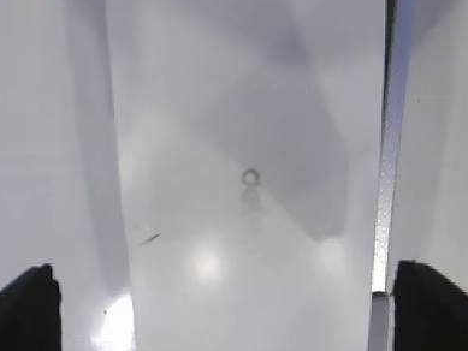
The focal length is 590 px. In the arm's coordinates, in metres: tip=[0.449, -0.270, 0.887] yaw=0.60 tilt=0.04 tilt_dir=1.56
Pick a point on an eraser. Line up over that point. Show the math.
Eraser: pixel (247, 158)
Where the gripper would land: (221, 244)
Gap right in the image ≈ 0.006 m
Gap up in the image ≈ 0.023 m
Image right, in the arm's axes = (cos(yaw), sin(yaw)) = (cos(0.60), sin(0.60)) = (0.825, 0.565)
Image up, in the arm's axes = (-sin(yaw), cos(yaw)) = (-0.565, 0.825)
Move = gap right · image right + gap up · image up = 0.006 · (0.825, 0.565) + 0.023 · (-0.565, 0.825) = (-0.008, 0.022) m
Target = tip + move = (0.449, -0.270) + (-0.008, 0.022) = (0.441, -0.248) m
Length of the move = √((-0.008)² + 0.022²) = 0.023 m
Lined up already (within 0.02 m)? 0.023 ≥ 0.02, so no
